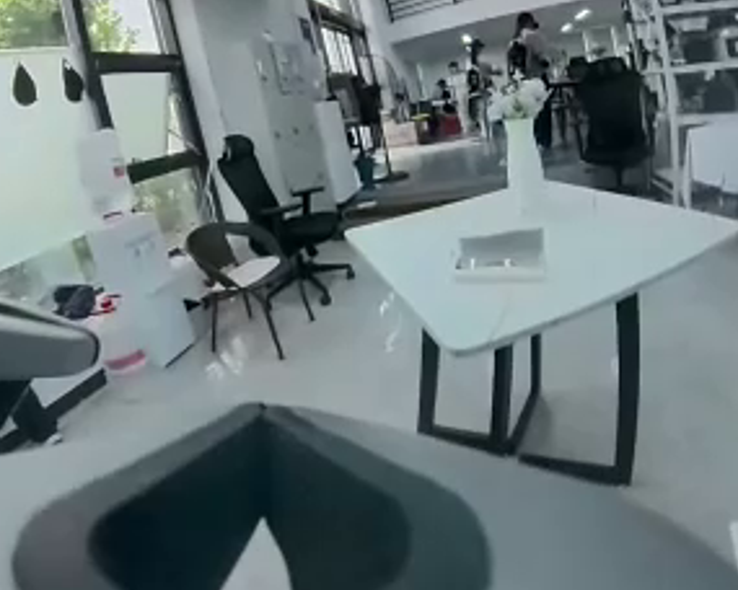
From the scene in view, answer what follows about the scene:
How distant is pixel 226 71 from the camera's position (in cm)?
252.1

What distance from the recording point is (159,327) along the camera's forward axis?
1.95 meters

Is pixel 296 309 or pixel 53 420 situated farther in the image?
pixel 296 309

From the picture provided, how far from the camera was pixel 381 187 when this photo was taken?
4.14 m

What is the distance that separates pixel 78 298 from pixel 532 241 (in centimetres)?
223.1

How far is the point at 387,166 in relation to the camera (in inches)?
181.41

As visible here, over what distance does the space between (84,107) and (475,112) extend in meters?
4.78

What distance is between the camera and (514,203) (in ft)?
3.61

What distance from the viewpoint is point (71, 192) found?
1.90m

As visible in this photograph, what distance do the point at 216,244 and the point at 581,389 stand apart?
1888mm

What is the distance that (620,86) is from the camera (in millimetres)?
2735

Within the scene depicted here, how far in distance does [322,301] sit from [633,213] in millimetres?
1870

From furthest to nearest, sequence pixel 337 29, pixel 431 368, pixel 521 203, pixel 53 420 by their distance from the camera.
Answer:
pixel 337 29
pixel 53 420
pixel 431 368
pixel 521 203

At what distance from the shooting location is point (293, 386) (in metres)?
1.77

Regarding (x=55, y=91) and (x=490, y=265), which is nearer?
(x=490, y=265)

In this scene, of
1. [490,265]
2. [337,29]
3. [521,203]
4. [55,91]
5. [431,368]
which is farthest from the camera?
[337,29]

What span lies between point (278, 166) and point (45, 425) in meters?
2.29

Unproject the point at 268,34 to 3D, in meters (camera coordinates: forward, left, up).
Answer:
(2.607, 0.737, 2.080)

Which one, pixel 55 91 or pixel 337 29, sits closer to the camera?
pixel 55 91

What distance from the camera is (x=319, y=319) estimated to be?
7.597 ft

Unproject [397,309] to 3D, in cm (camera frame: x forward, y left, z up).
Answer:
(228.2, -16.2, -8.3)

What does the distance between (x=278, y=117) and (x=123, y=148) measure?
1216 mm

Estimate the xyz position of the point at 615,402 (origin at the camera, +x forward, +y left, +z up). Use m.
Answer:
(1.360, -0.877, -0.398)
